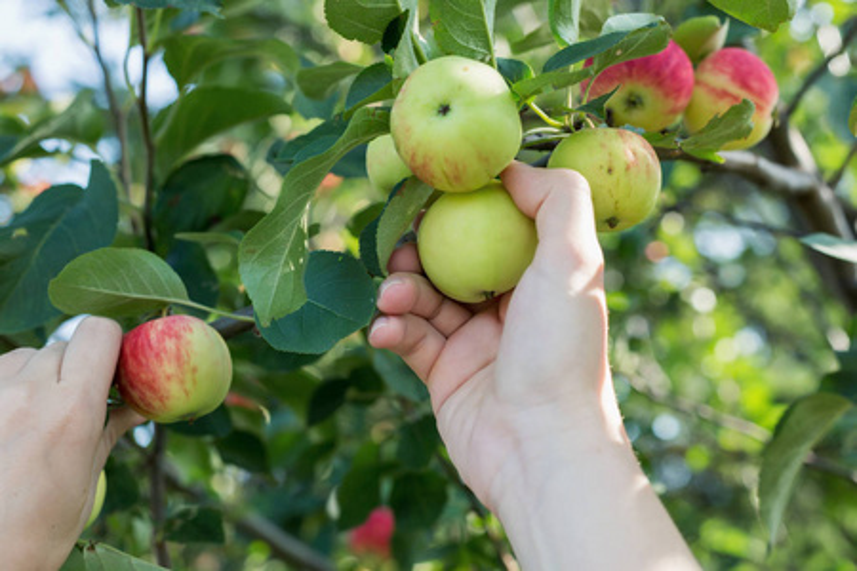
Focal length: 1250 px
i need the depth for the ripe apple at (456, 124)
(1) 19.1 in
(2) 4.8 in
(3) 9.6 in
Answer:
(1)
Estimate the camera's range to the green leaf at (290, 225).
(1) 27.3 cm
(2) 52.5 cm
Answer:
(2)
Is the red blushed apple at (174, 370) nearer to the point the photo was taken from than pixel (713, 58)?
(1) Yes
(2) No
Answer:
(1)
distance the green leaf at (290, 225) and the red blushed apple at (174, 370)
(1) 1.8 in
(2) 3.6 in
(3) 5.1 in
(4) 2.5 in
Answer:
(2)
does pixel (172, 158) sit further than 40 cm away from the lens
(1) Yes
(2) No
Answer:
(1)
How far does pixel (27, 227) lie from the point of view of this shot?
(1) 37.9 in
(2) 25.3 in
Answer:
(2)
